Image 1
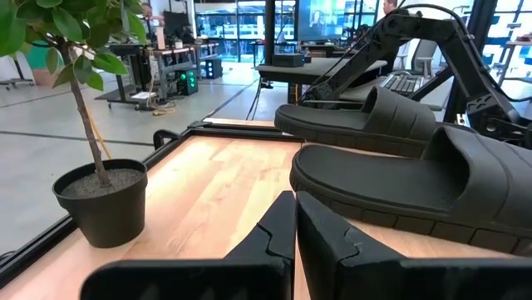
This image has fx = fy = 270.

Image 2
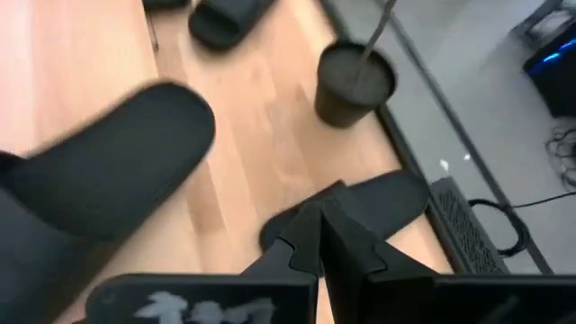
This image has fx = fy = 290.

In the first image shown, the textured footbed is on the right.
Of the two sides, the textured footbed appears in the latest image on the left.
